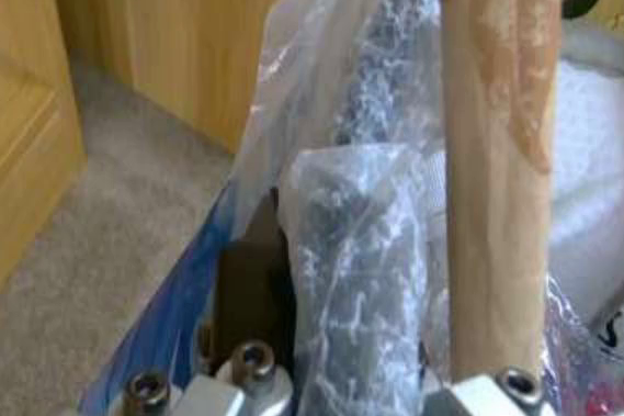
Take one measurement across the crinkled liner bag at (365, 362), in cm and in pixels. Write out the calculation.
True size ≈ 2.1 cm
Endpoints: (295, 359), (417, 365)
Apparent size = √((417 − 295)² + (365 − 359)²) = 122 px
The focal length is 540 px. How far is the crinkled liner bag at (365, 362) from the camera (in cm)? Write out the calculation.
Distance = focal length × true size ÷ apparent size = 540 × 2.1 ÷ 122 = 9.3 cm
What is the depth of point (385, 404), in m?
0.088
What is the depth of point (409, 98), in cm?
12.2
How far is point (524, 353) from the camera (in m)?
0.104
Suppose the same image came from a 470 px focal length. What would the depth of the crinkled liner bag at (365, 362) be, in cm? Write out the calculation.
Distance = focal length × true size ÷ apparent size = 470 × 2.1 ÷ 122 = 8.1 cm
